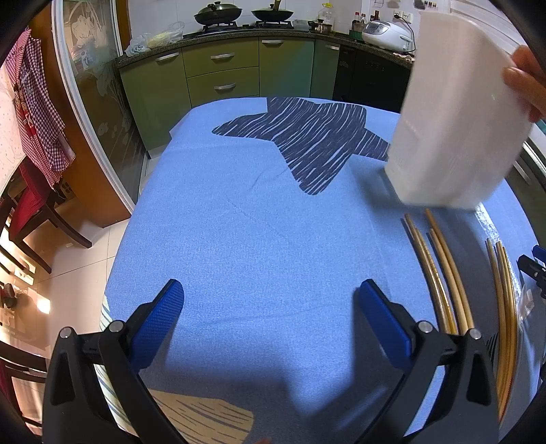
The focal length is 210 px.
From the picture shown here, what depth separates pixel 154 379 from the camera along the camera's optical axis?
8.0 cm

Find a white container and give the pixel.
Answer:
(457, 113)

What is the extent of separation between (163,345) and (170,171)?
14.8 centimetres

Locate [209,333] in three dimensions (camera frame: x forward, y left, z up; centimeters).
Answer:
(10.0, 3.4, -6.0)

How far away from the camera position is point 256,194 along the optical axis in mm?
158

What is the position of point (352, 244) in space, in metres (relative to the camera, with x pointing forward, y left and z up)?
(0.133, -0.055, -0.013)

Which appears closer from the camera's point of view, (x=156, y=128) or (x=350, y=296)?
(x=350, y=296)

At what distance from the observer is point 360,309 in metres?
0.11

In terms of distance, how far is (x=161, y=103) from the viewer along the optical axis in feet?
3.46

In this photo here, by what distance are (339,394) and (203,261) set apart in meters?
0.11

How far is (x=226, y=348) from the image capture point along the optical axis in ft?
0.31

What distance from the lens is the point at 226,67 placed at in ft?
3.36

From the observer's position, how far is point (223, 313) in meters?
0.11

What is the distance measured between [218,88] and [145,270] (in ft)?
4.56

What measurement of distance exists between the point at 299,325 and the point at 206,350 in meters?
0.05

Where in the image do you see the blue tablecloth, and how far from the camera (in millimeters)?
[256, 239], 135 millimeters

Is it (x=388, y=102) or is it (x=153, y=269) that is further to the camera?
(x=388, y=102)

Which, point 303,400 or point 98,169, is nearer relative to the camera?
point 303,400

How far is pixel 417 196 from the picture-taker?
14.4 centimetres
